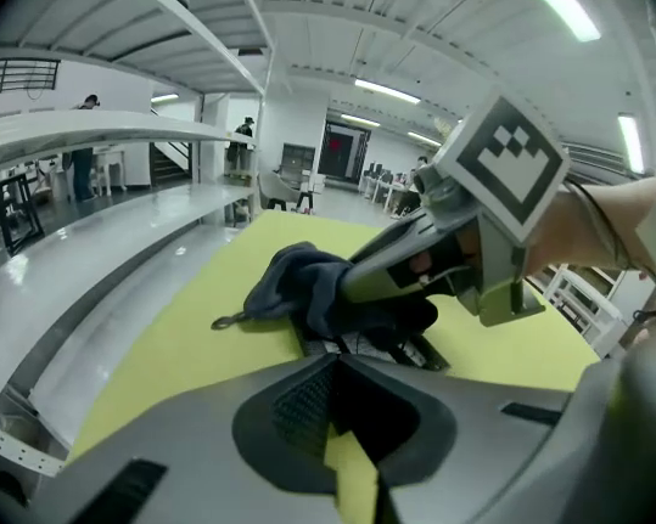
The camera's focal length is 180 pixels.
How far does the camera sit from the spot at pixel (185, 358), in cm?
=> 11.9 cm
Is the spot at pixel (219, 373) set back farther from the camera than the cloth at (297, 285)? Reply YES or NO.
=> NO
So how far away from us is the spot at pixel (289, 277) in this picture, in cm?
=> 17.3 cm
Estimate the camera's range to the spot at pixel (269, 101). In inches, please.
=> 147.9 in
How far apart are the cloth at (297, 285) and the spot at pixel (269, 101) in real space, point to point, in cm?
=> 568.8 cm
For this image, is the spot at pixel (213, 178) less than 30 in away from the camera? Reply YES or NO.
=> NO
